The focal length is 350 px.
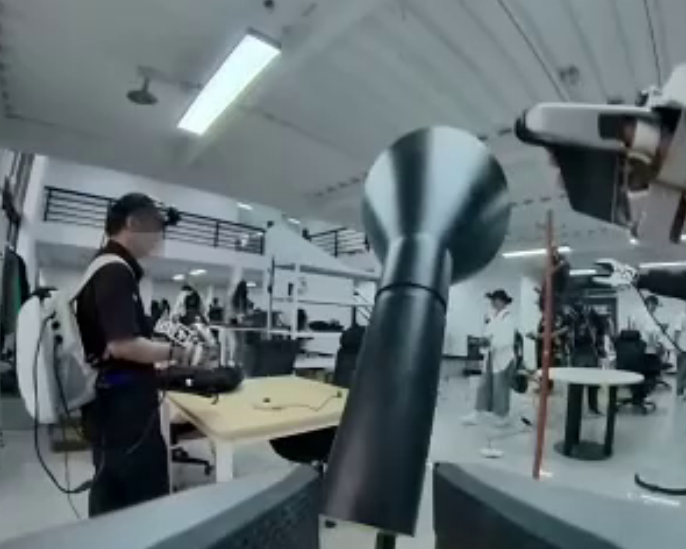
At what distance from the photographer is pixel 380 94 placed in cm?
257.3

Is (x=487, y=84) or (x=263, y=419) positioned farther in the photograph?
(x=487, y=84)

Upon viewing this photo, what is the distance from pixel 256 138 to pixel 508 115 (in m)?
2.340

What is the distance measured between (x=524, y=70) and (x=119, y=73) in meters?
2.922

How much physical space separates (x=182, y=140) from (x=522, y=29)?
10.260ft

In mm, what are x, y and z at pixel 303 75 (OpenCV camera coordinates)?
(-304, -1459, 2405)

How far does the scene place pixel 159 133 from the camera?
3197 millimetres

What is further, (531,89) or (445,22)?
(531,89)

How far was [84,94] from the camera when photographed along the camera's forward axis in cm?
245.2

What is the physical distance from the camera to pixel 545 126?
0.247m

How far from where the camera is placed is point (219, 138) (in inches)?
131.88

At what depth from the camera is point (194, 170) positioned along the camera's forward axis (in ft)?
12.731

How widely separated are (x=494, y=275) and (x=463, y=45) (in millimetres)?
4301

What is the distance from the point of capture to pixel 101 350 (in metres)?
1.067

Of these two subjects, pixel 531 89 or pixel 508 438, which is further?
pixel 508 438

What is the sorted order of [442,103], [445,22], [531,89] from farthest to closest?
[442,103] → [531,89] → [445,22]

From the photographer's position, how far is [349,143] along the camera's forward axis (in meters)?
3.393

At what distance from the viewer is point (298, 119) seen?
9.920 feet

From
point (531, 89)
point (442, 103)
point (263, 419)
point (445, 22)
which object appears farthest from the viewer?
point (442, 103)

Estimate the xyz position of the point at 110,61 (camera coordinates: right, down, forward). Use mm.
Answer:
(-1695, -1546, 2115)

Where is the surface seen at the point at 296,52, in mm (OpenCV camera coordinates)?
(-285, -1297, 1875)

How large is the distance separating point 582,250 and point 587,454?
393.3 cm

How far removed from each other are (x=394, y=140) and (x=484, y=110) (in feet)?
3.079
